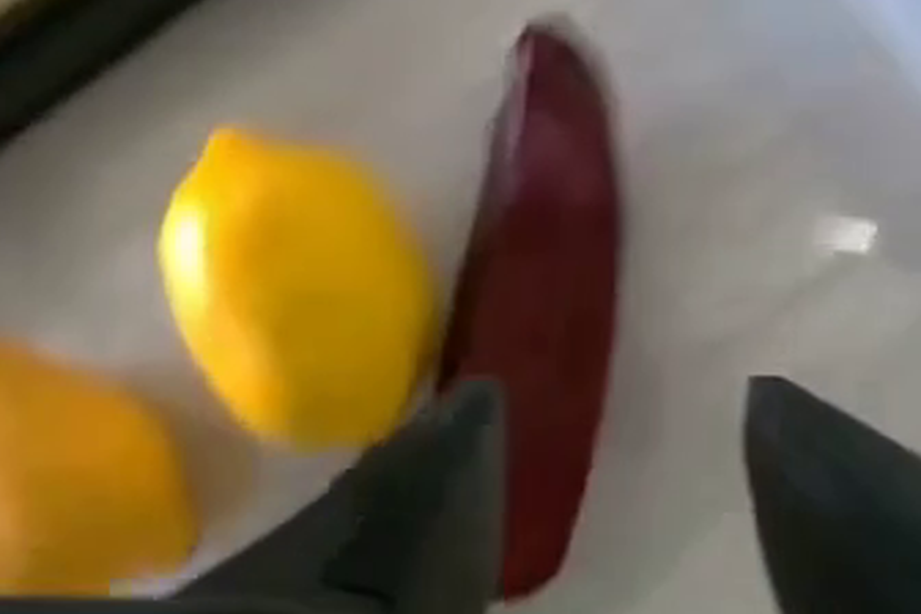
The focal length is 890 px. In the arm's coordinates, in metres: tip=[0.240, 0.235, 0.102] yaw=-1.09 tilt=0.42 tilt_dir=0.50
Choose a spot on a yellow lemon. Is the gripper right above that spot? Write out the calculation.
Yellow lemon: pixel (300, 283)
Where the gripper would land: (606, 385)
Error right in the picture ≈ -0.059 m
Error up in the picture ≈ 0.021 m
Picture right, in the arm's axes = (cos(yaw), sin(yaw)) = (cos(-1.09), sin(-1.09)) = (0.462, -0.887)
Picture up, in the arm's axes = (-sin(yaw), cos(yaw)) = (0.887, 0.462)
Move = error right × picture right + error up × picture up = -0.059 × (0.462, -0.887) + 0.021 × (0.887, 0.462) = (-0.009, 0.062) m
Target = tip + move = (0.240, 0.235) + (-0.009, 0.062) = (0.231, 0.297) m
Length of the move = √((-0.009)² + 0.062²) = 0.063 m
Lined up (within 0.02 m)? 0.063 ≥ 0.02, so no
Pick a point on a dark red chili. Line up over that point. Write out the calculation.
Dark red chili: pixel (546, 316)
Where the gripper would land: (606, 385)
Error right in the picture ≈ -0.012 m
Error up in the picture ≈ 0.014 m
Picture right, in the arm's axes = (cos(yaw), sin(yaw)) = (cos(-1.09), sin(-1.09)) = (0.462, -0.887)
Picture up, in the arm's axes = (-sin(yaw), cos(yaw)) = (0.887, 0.462)
Move = error right × picture right + error up × picture up = -0.012 × (0.462, -0.887) + 0.014 × (0.887, 0.462) = (0.007, 0.017) m
Target = tip + move = (0.240, 0.235) + (0.007, 0.017) = (0.247, 0.252) m
Length of the move = √(0.007² + 0.017²) = 0.018 m
Lined up already (within 0.02 m)? 0.018 < 0.02, so yes
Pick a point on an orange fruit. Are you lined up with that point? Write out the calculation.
Orange fruit: pixel (4, 464)
Where the gripper would land: (606, 385)
Error right in the picture ≈ -0.115 m
Error up in the picture ≈ -0.015 m
Picture right, in the arm's axes = (cos(yaw), sin(yaw)) = (cos(-1.09), sin(-1.09)) = (0.462, -0.887)
Picture up, in the arm's axes = (-sin(yaw), cos(yaw)) = (0.887, 0.462)
Move = error right × picture right + error up × picture up = -0.115 × (0.462, -0.887) + (-0.015) × (0.887, 0.462) = (-0.066, 0.095) m
Target = tip + move = (0.240, 0.235) + (-0.066, 0.095) = (0.174, 0.330) m
Length of the move = √((-0.066)² + 0.095²) = 0.116 m
Lined up (within 0.02 m)? 0.116 ≥ 0.02, so no
